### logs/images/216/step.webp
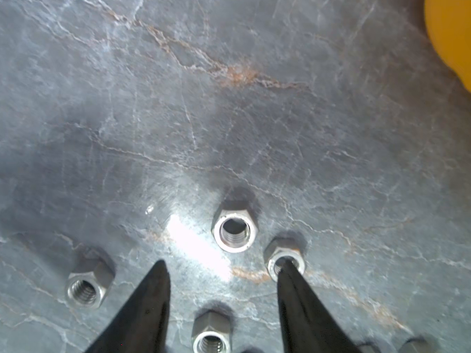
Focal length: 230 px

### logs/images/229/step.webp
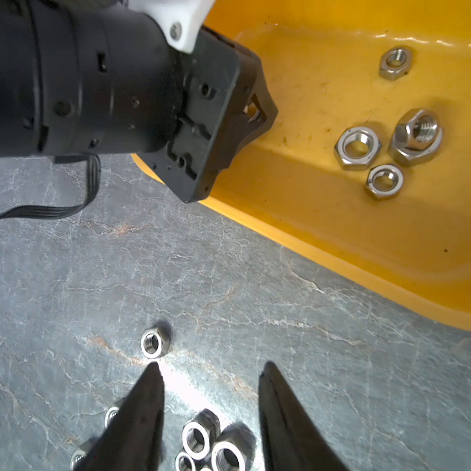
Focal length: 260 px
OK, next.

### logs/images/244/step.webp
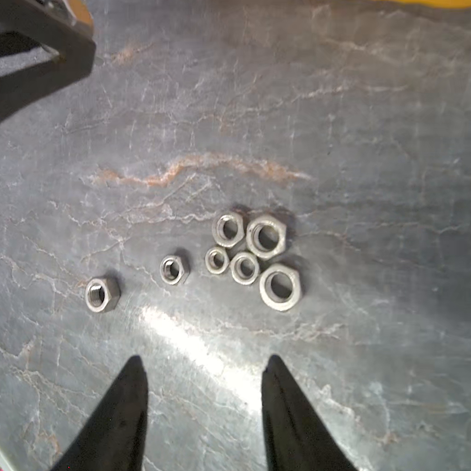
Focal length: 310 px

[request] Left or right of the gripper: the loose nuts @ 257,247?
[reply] Right.
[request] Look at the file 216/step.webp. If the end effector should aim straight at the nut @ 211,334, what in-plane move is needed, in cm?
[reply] Left by 0.7 cm and down by 7.8 cm.
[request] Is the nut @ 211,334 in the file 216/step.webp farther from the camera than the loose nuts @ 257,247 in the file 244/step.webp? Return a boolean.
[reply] False
